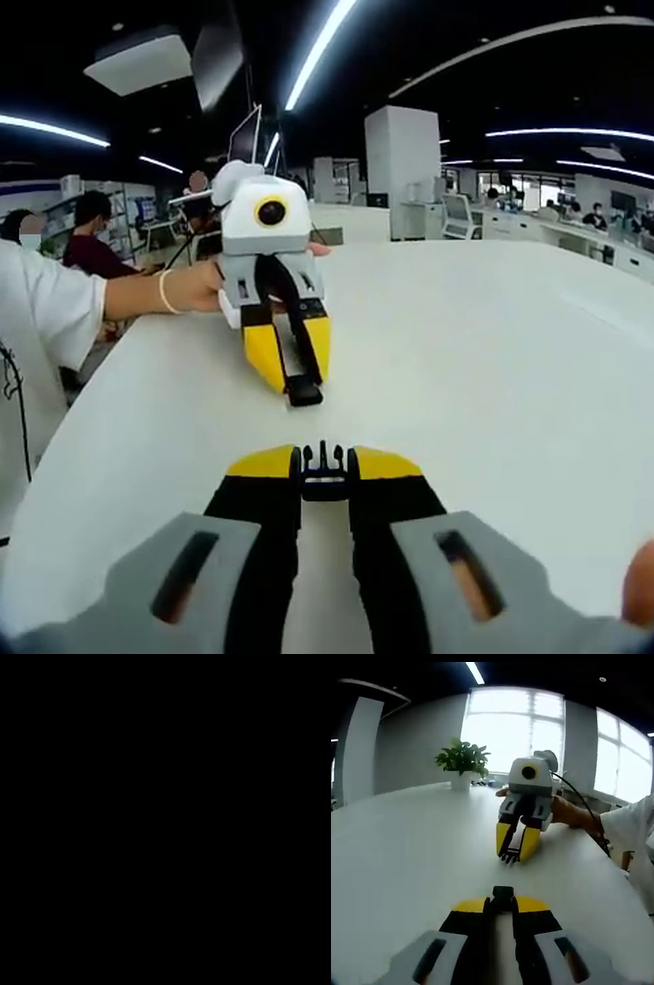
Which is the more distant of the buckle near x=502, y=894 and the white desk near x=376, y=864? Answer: white desk
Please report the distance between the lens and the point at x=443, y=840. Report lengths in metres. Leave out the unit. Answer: 0.242
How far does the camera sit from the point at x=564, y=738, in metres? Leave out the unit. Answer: 1.813
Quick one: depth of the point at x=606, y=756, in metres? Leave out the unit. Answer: 1.698
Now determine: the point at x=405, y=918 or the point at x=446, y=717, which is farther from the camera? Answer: point at x=446, y=717
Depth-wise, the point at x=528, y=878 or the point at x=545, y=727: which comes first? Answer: point at x=528, y=878
